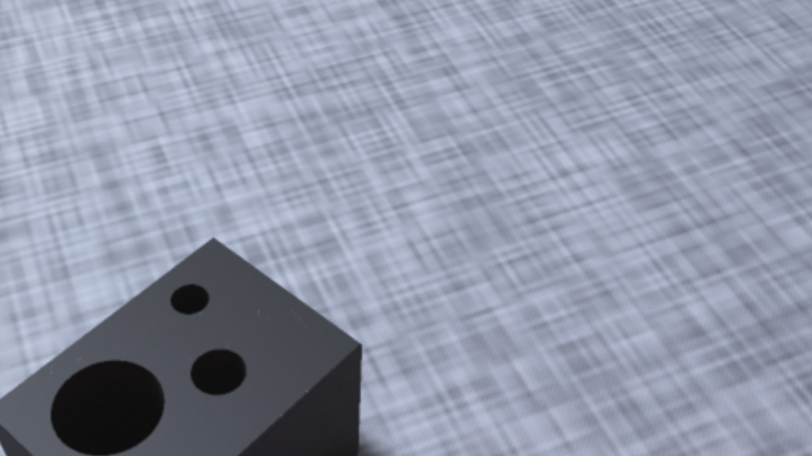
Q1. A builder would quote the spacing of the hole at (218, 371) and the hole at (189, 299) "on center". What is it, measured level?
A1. 30 millimeters

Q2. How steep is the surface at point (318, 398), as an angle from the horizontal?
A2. 90 degrees

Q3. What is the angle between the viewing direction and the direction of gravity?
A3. 43 degrees

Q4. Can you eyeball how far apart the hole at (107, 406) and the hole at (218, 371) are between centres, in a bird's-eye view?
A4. 33 millimeters

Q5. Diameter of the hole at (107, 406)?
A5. 33 millimeters

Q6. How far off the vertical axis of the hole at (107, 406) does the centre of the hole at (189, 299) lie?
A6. 45 millimeters

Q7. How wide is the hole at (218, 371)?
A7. 17 millimeters

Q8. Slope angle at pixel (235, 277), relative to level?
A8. 0 degrees

